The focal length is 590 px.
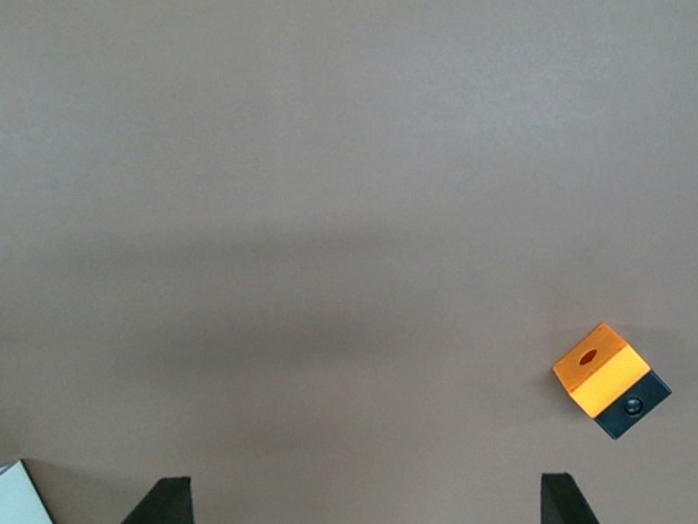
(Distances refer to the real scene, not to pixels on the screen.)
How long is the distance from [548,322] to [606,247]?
95mm

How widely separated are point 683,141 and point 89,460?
704 mm

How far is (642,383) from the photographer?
0.52 m

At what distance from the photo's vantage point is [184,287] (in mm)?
625

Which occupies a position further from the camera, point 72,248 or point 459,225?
point 72,248

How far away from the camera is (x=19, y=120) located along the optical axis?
612 millimetres

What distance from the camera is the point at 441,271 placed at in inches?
23.31

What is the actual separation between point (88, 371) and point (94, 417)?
0.05 metres

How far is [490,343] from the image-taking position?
0.60 metres

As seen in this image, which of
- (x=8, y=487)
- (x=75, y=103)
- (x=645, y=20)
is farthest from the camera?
(x=8, y=487)

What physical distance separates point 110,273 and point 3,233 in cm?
11.5

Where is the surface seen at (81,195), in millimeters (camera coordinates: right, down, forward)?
(-266, -67, 619)

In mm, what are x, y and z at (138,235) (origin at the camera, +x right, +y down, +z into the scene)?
(-211, -27, 620)

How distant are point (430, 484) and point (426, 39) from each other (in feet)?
1.51

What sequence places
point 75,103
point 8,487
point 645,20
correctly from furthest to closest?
1. point 8,487
2. point 75,103
3. point 645,20

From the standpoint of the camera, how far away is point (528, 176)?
0.56 meters

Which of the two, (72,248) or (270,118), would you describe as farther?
(72,248)

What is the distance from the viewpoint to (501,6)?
1.768 feet

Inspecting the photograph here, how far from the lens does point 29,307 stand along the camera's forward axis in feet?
2.12

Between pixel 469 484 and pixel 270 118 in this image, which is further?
pixel 469 484

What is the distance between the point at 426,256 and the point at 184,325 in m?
0.26

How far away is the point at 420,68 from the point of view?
558 mm

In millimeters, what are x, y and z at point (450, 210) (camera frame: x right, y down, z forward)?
(101, -51, 580)
